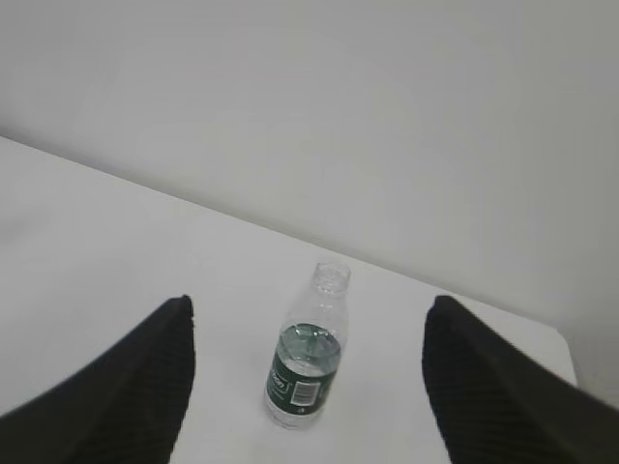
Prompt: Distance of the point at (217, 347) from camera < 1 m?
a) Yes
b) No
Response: a) Yes

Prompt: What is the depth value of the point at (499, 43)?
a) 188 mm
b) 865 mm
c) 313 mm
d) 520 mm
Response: d) 520 mm

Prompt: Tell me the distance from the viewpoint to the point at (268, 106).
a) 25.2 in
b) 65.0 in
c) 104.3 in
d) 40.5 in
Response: a) 25.2 in

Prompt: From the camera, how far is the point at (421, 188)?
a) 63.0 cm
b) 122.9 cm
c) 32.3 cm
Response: a) 63.0 cm

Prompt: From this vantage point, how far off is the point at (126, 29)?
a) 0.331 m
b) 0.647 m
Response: b) 0.647 m

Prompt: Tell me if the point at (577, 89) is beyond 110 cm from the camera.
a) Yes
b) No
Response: b) No

